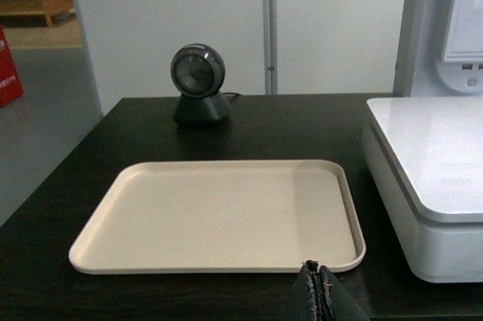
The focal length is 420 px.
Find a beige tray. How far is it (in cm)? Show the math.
Pixel: (189, 216)
Edge pixels: (90, 217), (355, 216)
Size in the image = sqrt((355 - 90)^2 + (217 - 216)^2) = 265 px
Physical size: about 30.0 cm
Depth = focal length * physical size / size in the image = 420 * 30.0 / 265 = 47.5 cm
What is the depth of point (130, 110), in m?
0.801
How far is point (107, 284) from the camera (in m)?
0.408
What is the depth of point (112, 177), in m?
0.591
